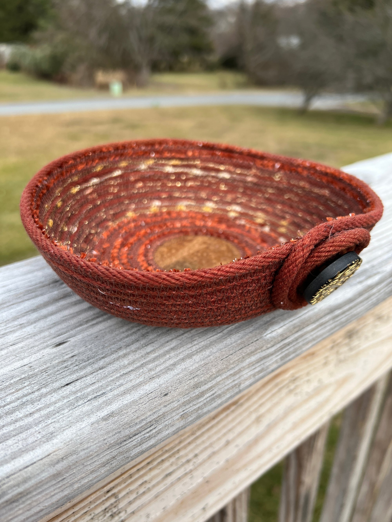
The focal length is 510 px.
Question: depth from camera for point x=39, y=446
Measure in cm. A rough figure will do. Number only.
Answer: 21

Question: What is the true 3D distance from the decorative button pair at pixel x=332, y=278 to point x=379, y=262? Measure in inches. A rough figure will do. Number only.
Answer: 4

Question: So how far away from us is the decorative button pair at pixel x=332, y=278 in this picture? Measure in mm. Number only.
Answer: 231

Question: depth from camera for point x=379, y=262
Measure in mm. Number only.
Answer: 319

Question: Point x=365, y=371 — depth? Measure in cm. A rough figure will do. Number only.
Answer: 34

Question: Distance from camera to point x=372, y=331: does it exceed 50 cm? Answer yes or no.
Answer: no

